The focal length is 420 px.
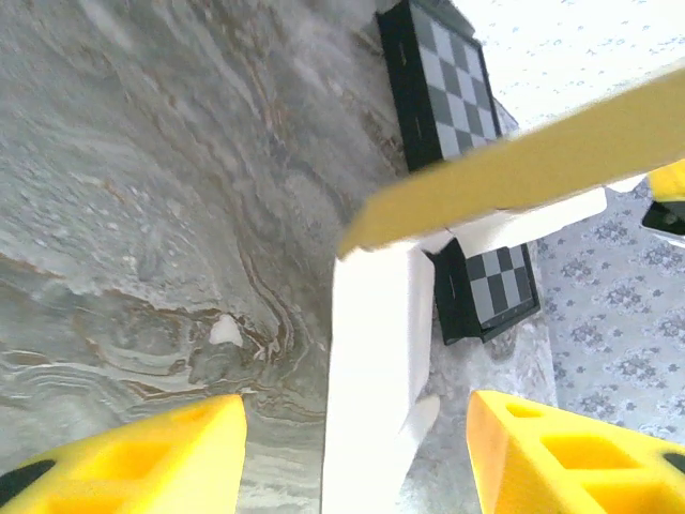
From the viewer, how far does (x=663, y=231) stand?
0.316 metres

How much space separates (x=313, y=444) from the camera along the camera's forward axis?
27.5 cm

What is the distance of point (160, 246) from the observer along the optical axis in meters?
0.222

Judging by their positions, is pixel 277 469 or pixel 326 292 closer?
pixel 277 469

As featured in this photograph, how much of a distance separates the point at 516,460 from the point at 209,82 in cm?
27.1

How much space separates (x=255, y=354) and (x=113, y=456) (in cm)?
18.8

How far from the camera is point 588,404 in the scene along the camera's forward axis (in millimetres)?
700

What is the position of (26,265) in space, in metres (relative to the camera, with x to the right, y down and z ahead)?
(-0.137, 0.003, 0.177)

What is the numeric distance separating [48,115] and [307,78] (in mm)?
196

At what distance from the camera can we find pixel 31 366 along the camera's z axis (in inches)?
6.77

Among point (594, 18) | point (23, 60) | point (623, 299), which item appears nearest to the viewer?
point (23, 60)

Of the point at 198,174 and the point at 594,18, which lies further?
the point at 594,18

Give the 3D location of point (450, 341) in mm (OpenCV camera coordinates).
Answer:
(103, 84, 422)

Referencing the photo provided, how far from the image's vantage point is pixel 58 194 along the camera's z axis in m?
0.191

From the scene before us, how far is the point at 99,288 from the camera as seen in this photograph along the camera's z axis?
19.7 cm

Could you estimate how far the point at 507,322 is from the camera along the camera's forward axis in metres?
0.443

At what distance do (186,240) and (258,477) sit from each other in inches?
5.57
